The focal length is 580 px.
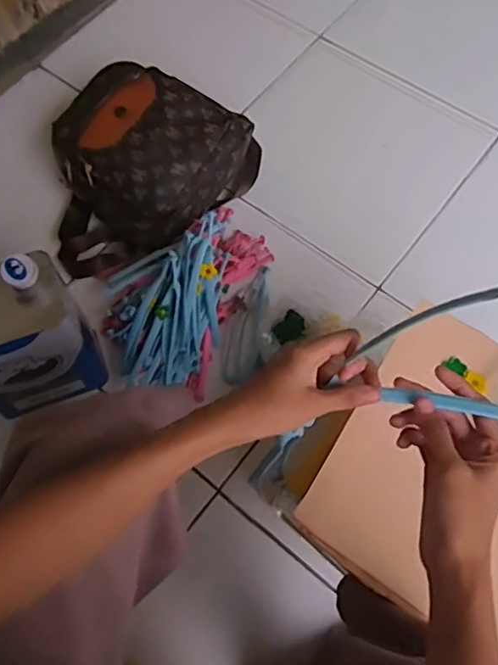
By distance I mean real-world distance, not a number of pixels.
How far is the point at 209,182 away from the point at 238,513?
48.3 centimetres

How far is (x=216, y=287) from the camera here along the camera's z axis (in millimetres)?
849

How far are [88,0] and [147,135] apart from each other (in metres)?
0.46

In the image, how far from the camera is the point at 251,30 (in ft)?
4.56

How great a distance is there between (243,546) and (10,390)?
14.68 inches

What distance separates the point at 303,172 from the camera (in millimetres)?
1045

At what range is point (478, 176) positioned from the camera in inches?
39.22

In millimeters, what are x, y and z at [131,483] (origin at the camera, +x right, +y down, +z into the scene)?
(-78, 98, 381)

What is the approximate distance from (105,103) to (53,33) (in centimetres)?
33.2

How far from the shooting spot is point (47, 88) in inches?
41.93

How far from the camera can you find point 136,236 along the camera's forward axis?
896 mm

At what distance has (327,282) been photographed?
36.77 inches

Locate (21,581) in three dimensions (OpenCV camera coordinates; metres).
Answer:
(-0.134, 0.145, 0.342)

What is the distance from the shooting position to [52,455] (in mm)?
417

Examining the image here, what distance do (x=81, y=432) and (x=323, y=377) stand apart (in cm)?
18.4

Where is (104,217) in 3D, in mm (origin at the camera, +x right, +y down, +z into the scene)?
(-233, -186, 915)

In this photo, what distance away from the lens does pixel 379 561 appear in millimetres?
549

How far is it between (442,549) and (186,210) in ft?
2.04
